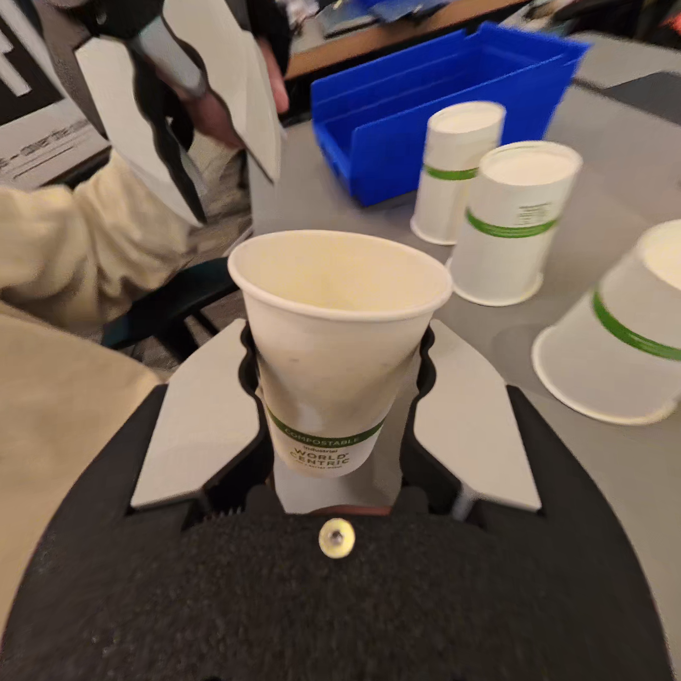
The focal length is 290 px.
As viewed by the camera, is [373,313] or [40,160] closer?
[373,313]

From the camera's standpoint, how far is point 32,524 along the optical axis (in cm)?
20.4

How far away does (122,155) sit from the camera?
0.450ft

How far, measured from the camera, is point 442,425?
74 mm

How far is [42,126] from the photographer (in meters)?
0.409

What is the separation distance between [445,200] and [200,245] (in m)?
1.878

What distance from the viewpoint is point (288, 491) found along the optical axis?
0.215 metres

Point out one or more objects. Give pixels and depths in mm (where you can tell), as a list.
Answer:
- dark chair (166,305): 413 mm
- table (383,221): 379 mm
- blue plastic bin (424,110)
- green band (328,441)

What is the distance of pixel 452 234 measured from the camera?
1.054 ft

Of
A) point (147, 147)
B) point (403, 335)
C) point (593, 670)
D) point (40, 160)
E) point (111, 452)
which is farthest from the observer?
point (40, 160)

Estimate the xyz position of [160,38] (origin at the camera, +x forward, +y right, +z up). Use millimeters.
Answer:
(147, -93, 155)

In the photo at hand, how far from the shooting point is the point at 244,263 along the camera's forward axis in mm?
116

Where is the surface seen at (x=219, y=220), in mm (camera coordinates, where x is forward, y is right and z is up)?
(1944, -822, 819)

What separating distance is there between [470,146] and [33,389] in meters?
0.439

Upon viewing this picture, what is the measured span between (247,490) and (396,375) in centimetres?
6.6

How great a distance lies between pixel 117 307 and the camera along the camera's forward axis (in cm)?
39.1

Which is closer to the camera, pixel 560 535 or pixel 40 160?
pixel 560 535
